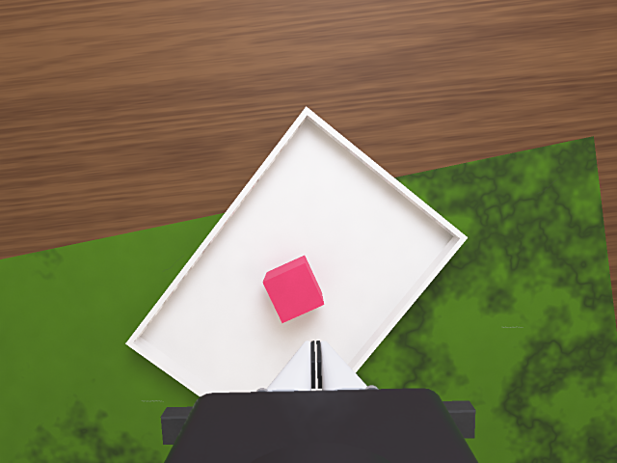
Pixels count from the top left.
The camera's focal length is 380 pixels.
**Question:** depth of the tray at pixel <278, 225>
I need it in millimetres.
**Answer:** 291 millimetres

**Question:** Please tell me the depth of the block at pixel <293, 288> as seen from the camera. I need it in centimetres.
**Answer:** 26.4 centimetres

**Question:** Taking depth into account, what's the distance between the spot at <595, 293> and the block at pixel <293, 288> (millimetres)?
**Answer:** 241 millimetres

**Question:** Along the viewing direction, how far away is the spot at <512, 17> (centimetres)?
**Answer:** 28.0 centimetres

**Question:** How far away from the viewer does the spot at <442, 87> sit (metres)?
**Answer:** 0.285 metres

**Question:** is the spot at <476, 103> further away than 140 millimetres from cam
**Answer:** Yep

